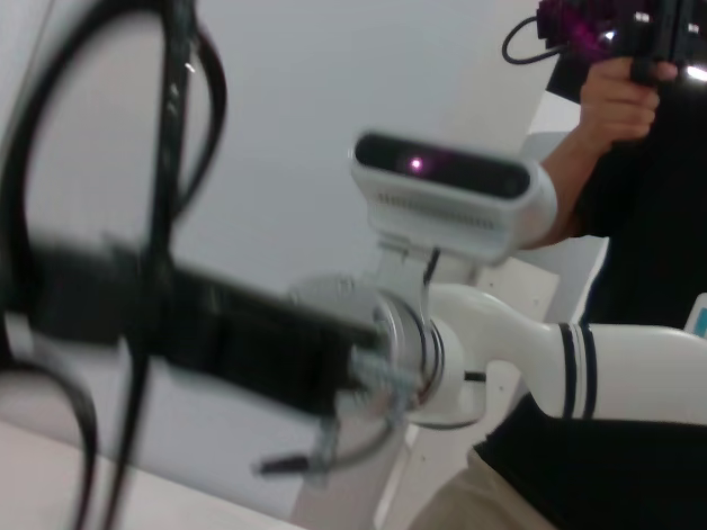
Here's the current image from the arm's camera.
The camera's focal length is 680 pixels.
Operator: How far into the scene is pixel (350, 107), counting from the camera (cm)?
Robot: 65.0cm.
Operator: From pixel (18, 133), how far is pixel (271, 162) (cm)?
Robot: 23.1cm.
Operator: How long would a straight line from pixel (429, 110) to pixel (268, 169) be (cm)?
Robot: 16.3cm.
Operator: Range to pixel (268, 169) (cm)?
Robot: 65.0cm.
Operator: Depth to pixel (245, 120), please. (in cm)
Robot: 64.3cm.
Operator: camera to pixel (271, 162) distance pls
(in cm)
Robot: 65.0cm.
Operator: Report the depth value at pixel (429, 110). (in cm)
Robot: 65.8cm.
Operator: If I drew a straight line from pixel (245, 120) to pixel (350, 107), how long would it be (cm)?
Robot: 9.9cm.
